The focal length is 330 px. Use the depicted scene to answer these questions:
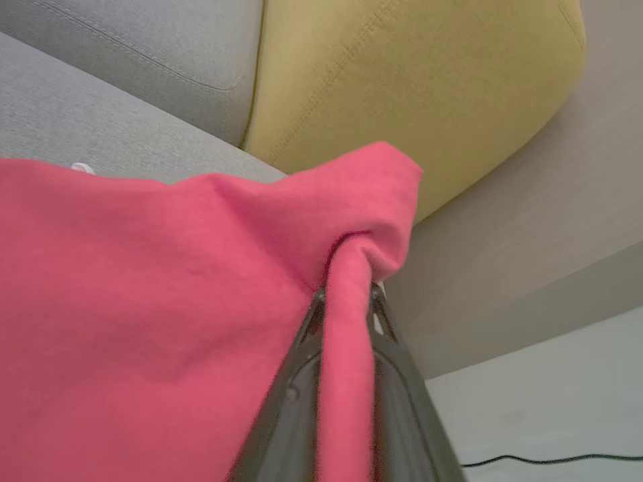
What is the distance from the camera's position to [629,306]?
1.464 ft

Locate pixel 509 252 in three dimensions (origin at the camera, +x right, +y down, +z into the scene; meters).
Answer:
(0.262, 0.016, 0.444)

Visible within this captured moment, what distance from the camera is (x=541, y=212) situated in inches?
16.80

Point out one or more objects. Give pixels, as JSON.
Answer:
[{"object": "red garment", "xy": [116, 302]}]

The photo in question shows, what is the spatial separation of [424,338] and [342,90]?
379mm

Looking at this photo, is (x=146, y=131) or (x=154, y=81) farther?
(x=154, y=81)

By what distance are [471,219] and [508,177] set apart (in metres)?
0.079

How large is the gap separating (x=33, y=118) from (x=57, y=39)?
18.7cm

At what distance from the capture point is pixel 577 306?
17.16 inches

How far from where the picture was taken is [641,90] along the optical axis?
37.3 cm

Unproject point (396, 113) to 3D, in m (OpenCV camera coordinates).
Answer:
(0.089, -0.149, 0.394)

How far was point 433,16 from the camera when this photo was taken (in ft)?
1.075

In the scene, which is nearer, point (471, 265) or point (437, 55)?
point (437, 55)

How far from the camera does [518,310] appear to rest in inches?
17.37

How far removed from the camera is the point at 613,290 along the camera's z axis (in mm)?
407

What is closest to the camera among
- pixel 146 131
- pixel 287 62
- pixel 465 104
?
pixel 146 131

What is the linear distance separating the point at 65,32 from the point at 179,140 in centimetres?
17.9

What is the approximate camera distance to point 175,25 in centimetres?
44.6
